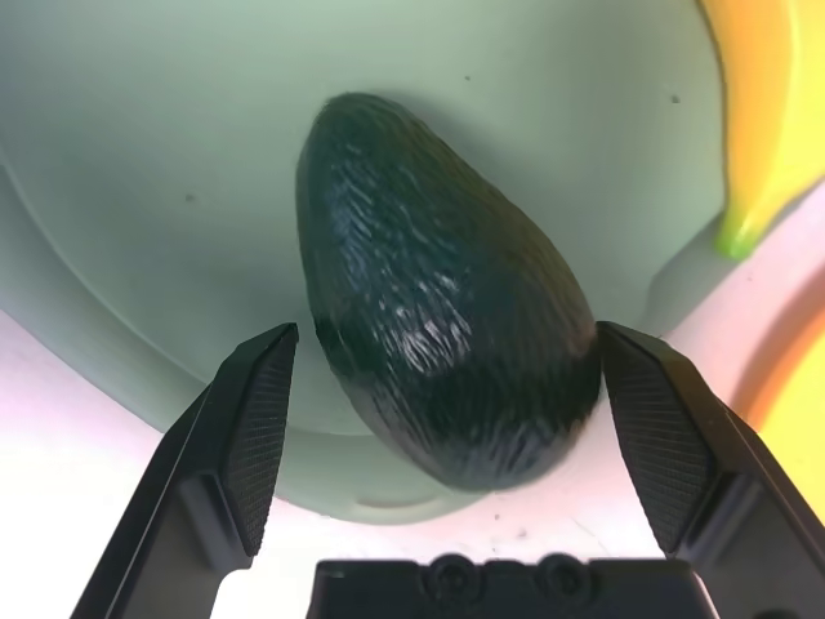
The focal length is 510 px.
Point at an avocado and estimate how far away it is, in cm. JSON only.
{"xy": [454, 319], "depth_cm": 9.5}
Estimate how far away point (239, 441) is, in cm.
8.4
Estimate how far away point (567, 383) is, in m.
0.10
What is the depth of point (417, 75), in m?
0.13
